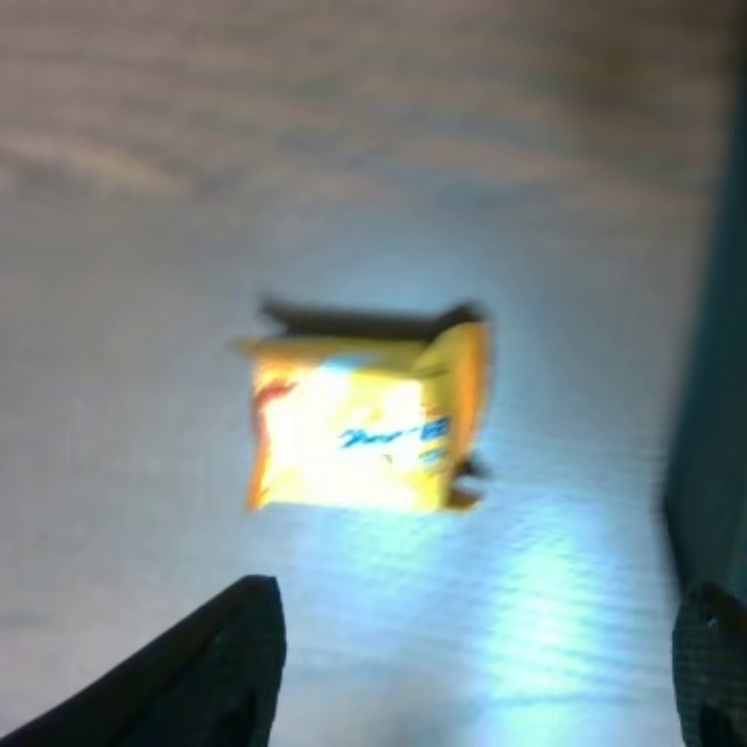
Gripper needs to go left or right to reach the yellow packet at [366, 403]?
left
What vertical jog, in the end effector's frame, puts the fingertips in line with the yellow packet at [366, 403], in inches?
down 1.0 in
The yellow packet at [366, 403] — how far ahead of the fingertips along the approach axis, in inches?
4.2 in
